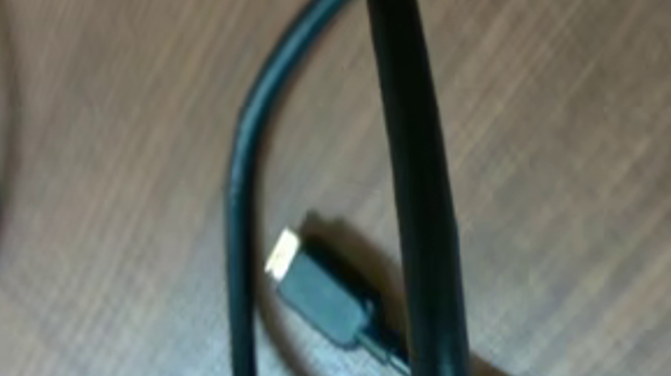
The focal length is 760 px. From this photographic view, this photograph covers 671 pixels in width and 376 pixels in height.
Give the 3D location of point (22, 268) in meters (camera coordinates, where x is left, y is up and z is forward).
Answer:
(0.082, -0.022, 0.213)

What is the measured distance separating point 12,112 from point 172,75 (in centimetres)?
5.3

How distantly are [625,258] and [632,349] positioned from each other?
18mm

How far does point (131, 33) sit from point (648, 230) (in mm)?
122

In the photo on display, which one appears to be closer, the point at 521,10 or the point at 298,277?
the point at 521,10

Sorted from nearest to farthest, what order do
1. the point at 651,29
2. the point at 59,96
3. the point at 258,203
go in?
the point at 651,29 → the point at 258,203 → the point at 59,96

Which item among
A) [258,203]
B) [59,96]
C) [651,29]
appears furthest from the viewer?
[59,96]

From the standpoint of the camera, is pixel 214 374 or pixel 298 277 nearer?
pixel 298 277

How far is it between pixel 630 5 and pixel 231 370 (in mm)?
121

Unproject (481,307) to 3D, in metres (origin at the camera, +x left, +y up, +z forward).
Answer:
(-0.029, -0.024, 0.148)

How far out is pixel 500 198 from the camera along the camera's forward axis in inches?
5.61

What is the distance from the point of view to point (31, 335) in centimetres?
21.6

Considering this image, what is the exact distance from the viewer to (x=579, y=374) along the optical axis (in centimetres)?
14.0

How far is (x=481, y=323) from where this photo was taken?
0.148 metres

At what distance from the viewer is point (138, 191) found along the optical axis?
0.619ft

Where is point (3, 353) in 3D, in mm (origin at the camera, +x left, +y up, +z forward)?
(92, -47, 223)

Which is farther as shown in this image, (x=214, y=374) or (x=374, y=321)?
(x=214, y=374)

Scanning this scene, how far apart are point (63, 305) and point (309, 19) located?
10.6 cm

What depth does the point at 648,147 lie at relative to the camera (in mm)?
127

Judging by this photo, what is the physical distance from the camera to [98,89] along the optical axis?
190 millimetres

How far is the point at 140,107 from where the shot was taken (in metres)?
0.184

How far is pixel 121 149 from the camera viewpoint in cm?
18.9

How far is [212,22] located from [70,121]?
50 mm
